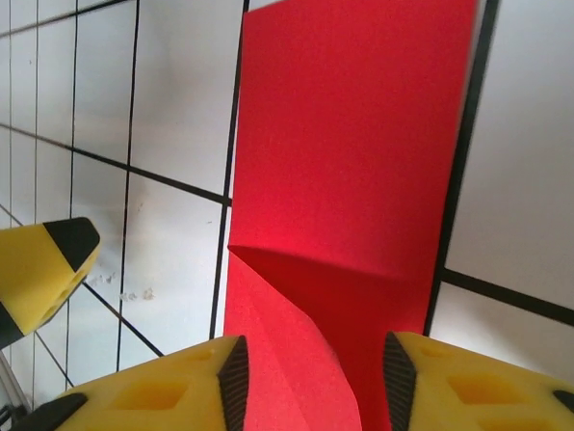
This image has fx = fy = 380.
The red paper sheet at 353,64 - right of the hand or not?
Yes.
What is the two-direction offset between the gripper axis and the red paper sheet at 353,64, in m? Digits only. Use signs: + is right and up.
0.013, 0.061
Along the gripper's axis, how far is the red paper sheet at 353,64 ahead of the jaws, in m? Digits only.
0.064
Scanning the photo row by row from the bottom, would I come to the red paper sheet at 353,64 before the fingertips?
No.
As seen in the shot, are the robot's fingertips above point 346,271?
No.
